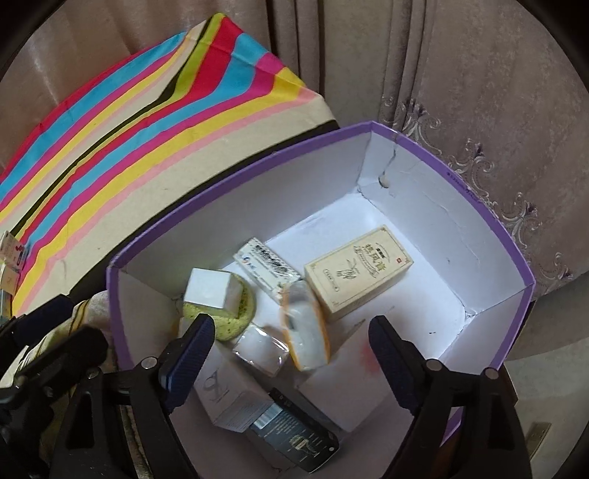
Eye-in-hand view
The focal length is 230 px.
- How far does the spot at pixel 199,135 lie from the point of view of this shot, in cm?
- 22.6cm.
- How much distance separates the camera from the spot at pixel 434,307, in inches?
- 8.6in.
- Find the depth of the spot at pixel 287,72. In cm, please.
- 24.1cm.
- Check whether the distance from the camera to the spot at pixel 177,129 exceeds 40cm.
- Nope.
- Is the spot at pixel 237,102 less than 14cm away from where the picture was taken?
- Nope.
